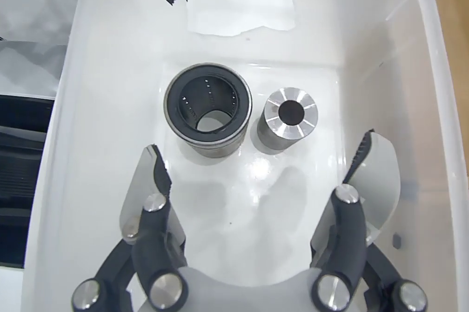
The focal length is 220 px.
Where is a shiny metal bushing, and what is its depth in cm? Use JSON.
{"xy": [289, 116], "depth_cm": 14.8}
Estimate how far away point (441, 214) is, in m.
0.11
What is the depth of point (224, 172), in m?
0.19
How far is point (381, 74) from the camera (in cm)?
15.8
